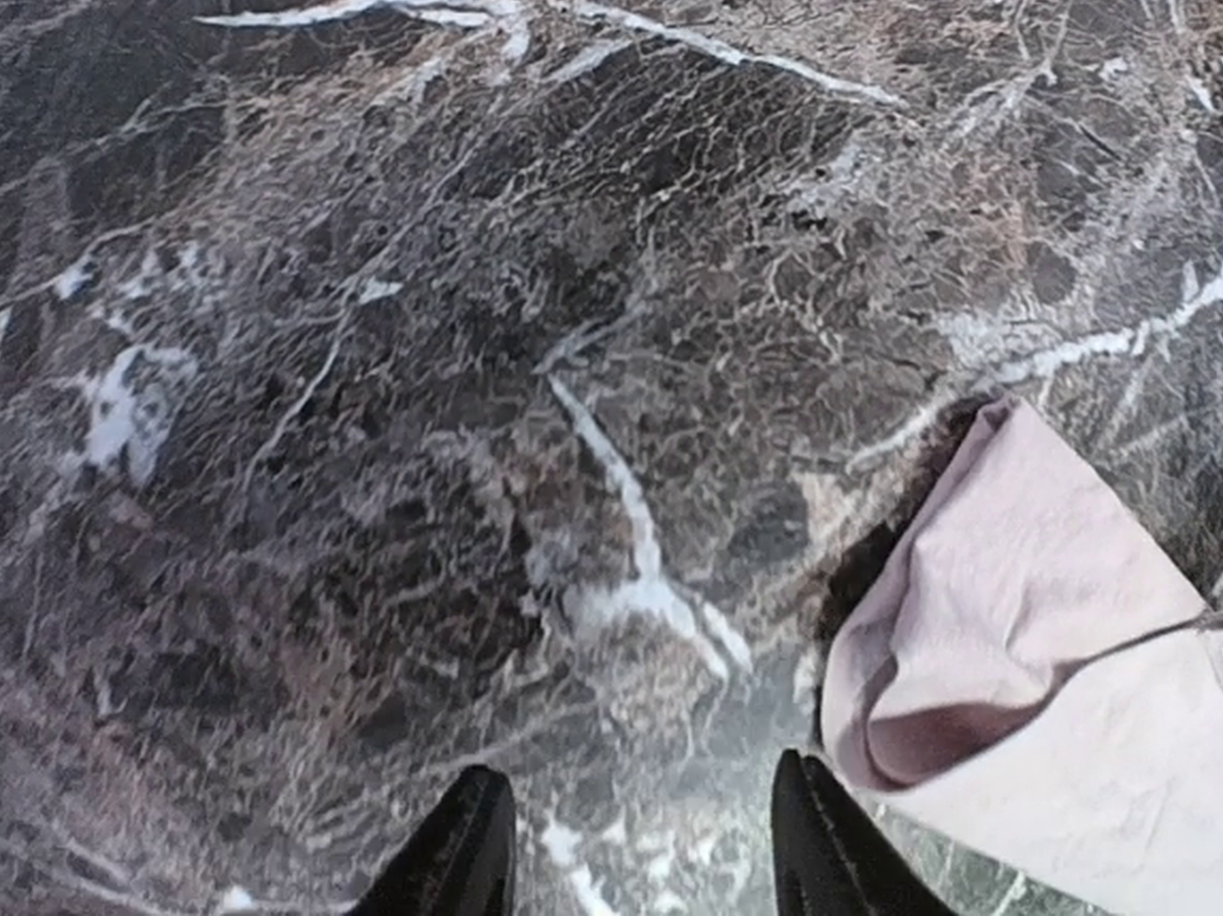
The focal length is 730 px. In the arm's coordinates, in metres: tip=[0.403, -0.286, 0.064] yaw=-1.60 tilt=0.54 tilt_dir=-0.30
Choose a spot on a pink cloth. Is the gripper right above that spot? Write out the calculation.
Pink cloth: pixel (1136, 787)
Where the gripper would land: (606, 700)
Error right in the picture ≈ 0.152 m
Error up in the picture ≈ -0.052 m
Picture right, in the arm's axes = (cos(yaw), sin(yaw)) = (cos(-1.60), sin(-1.60)) = (-0.029, -1.000)
Picture up, in the arm's axes = (-sin(yaw), cos(yaw)) = (1.000, -0.029)
Move = error right × picture right + error up × picture up = 0.152 × (-0.029, -1.000) + (-0.052) × (1.000, -0.029) = (-0.056, -0.150) m
Target = tip + move = (0.403, -0.286) + (-0.056, -0.150) = (0.347, -0.436) m
Length of the move = √((-0.056)² + (-0.150)²) = 0.160 m
Lined up (within 0.02 m)? 0.160 ≥ 0.02, so no
